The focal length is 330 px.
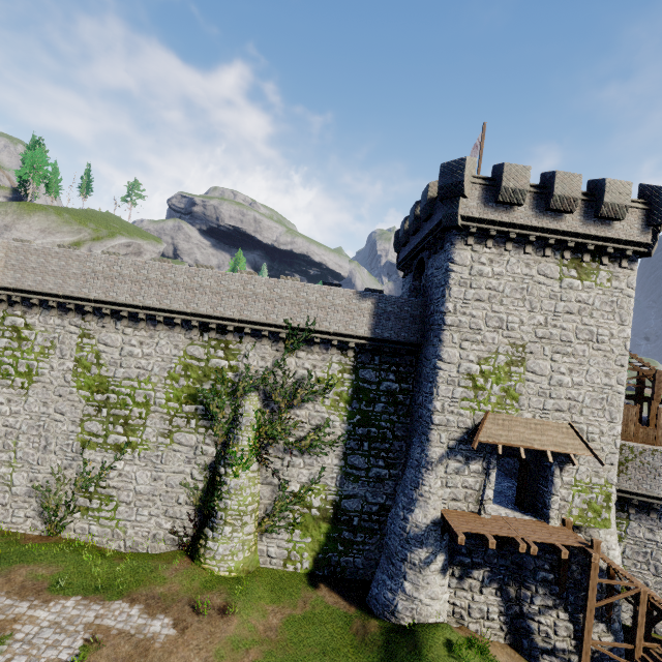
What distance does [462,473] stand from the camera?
16.3 meters

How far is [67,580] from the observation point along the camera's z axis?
15.4 meters

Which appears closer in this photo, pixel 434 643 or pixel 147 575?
pixel 434 643

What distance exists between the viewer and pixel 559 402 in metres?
16.6

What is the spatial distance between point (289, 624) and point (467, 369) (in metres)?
15.0

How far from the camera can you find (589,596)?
565 inches

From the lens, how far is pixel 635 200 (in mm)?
16594

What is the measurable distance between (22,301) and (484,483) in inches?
1056

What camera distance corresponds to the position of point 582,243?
1658cm

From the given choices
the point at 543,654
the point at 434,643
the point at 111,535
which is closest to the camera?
the point at 434,643

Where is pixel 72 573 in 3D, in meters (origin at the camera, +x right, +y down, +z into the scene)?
(-12.37, 11.62, 15.86)

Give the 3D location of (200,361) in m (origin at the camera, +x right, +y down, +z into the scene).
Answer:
(-7.52, 1.75, 19.03)

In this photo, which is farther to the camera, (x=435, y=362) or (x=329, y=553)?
(x=329, y=553)

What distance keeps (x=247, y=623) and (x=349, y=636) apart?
15.6 ft

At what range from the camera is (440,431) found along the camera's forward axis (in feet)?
53.6

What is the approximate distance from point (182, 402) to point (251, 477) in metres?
5.76

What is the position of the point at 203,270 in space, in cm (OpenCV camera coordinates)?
(-722, -342, 1872)

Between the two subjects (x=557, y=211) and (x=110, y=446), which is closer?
(x=557, y=211)

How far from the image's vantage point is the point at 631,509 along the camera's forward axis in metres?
18.5

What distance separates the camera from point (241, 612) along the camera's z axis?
50.8ft

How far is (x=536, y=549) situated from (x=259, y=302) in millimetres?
17457

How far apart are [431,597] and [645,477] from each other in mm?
13625

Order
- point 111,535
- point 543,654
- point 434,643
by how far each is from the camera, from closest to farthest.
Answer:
1. point 434,643
2. point 543,654
3. point 111,535
